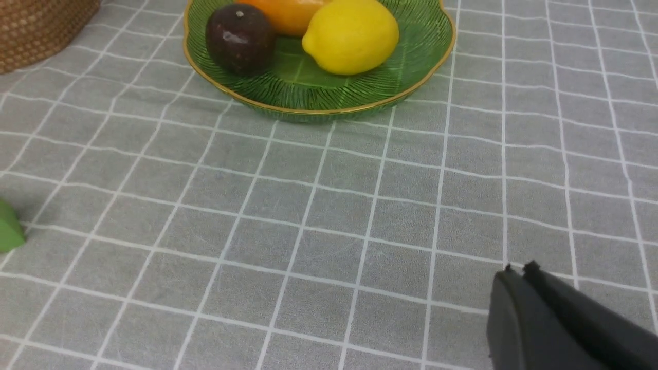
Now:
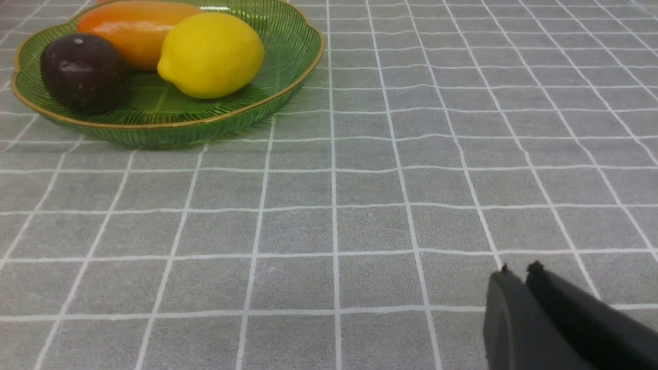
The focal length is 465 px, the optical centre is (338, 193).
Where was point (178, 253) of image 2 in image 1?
[307, 223]
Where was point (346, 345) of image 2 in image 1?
[432, 332]
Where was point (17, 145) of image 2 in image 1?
[181, 98]
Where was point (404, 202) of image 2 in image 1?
[502, 213]
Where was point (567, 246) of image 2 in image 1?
[644, 285]
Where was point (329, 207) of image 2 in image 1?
[434, 205]
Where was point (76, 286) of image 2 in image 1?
[231, 237]
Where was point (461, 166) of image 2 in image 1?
[564, 185]
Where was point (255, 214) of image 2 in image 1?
[370, 199]
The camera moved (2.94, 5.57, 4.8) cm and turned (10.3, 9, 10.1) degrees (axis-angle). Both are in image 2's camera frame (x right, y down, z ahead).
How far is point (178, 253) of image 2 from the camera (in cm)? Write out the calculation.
Same point in image 1: (307, 223)
Lens distortion: small
With the camera's turn undone = (307, 223) rotated by (-10.3, -9, -10.1) degrees = (244, 322)
Shift in y = 322 − 253 = 69 px
Pixels from centre = 322 − 193 = 129 px
Depth = (focal length × move down − pixels from centre × move ahead) / shift = (465 × 5.57 − 129 × 4.8) / 69 = (2590.05 − 619.2) / 69 = 1970.85 / 69 = 28.6 cm
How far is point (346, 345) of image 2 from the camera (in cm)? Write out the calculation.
Same point in image 1: (432, 332)
Lens distortion: small
With the camera's turn undone = (432, 332) rotated by (-10.3, -9, -10.1) degrees = (393, 411)
Shift in y = 411 − 345 = 66 px
Pixels from centre = 411 − 193 = 218 px
Depth = (focal length × move down − pixels from centre × move ahead) / shift = (465 × 5.57 − 218 × 4.8) / 66 = (2590.05 − 1046.4) / 66 = 1543.65 / 66 = 23.4 cm
